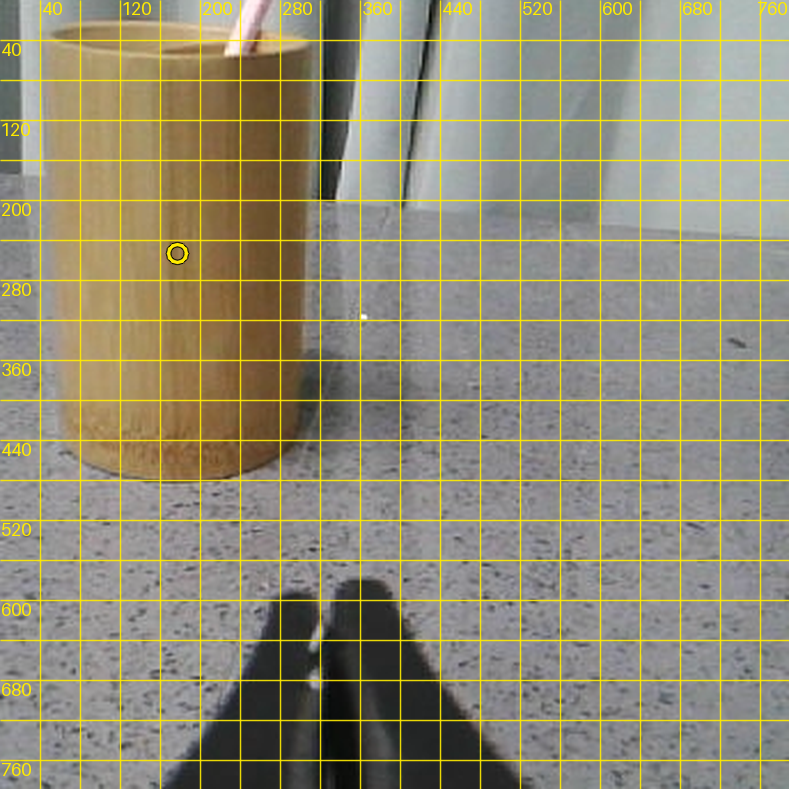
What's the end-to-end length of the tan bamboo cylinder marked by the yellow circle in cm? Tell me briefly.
It's about 14.8 cm long.

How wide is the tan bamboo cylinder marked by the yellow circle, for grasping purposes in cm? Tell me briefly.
Best guess: 7.4 cm.

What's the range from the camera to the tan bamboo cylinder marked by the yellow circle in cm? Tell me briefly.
It's roughly 31.8 cm from the lens.

